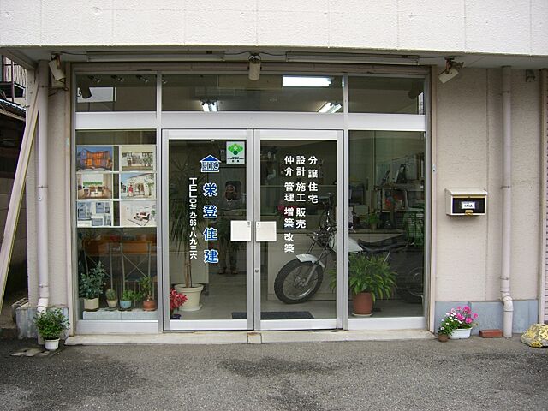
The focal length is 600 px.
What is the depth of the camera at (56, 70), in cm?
545.3
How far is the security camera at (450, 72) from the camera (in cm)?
569.4
